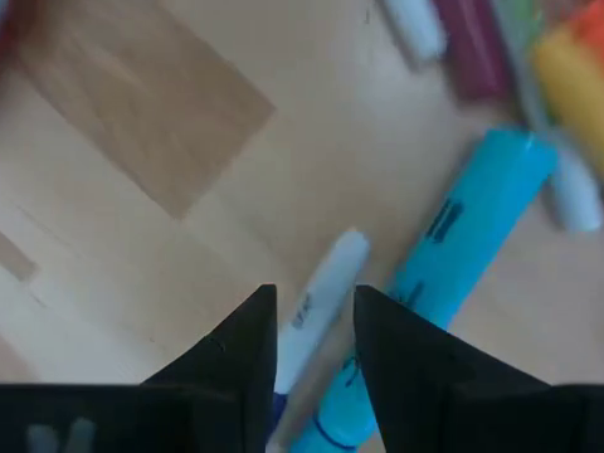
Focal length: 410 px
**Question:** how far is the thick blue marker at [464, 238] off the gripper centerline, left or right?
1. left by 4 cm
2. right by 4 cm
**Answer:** 2

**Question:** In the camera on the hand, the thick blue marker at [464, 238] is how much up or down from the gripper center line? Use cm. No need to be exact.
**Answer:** up by 2 cm

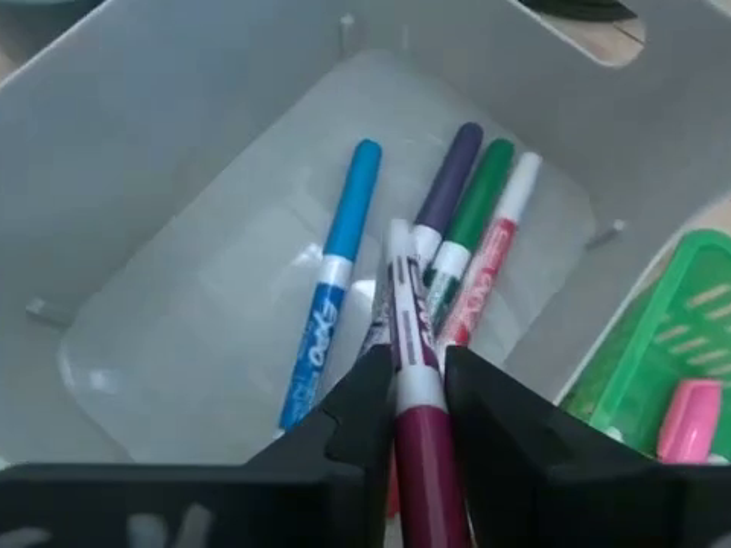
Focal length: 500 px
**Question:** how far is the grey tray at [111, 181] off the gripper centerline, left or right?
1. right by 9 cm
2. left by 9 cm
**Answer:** 2

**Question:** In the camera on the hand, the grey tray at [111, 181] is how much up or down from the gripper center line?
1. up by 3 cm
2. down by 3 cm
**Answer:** 1

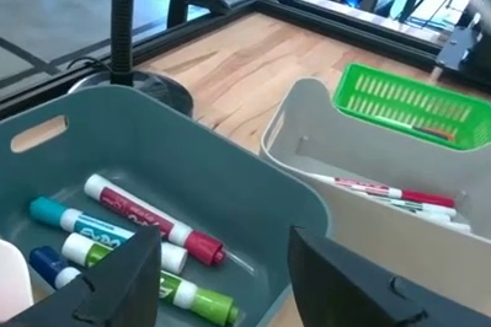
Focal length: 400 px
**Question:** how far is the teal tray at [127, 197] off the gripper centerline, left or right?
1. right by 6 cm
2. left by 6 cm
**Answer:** 2

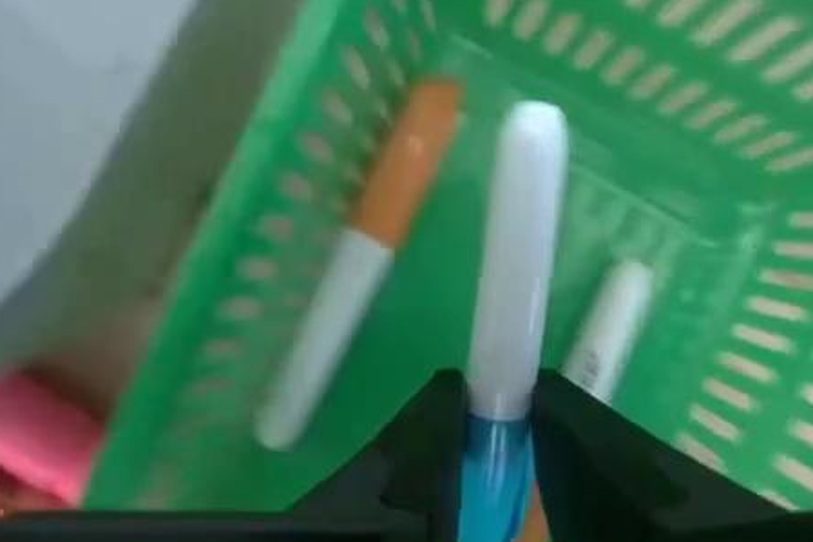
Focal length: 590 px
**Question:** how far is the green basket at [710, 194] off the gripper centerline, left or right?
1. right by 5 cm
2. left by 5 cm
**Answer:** 1

